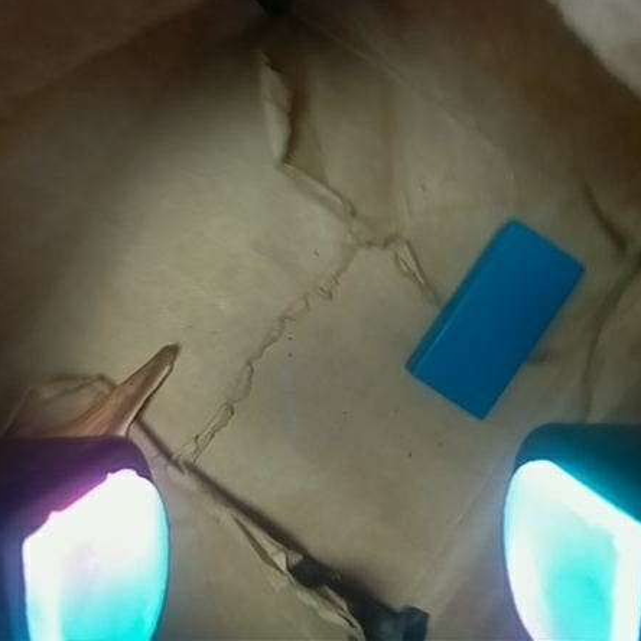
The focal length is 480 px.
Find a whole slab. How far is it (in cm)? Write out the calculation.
Pixel: (497, 318)
Opposite edges: (443, 395), (548, 242)
Span in the image = √((548 − 443)² + (395 − 242)²) = 186 px
Actual span ≈ 6.0 cm
Depth = focal length × actual span / span in the image = 480 × 6.0 / 186 = 15.5 cm
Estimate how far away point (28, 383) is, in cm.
15.9
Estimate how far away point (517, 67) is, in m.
0.152
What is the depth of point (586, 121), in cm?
15.0
